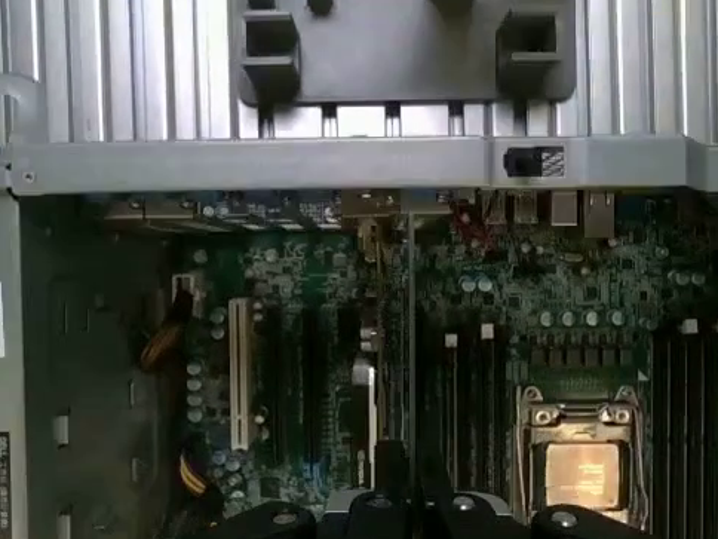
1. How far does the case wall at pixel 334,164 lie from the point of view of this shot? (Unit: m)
0.192
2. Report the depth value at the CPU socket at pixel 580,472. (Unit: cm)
33.5
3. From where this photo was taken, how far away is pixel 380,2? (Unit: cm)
35.5
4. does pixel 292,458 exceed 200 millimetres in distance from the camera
yes
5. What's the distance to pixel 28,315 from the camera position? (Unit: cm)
20.3
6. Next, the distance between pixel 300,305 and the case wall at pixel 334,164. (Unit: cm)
16.4
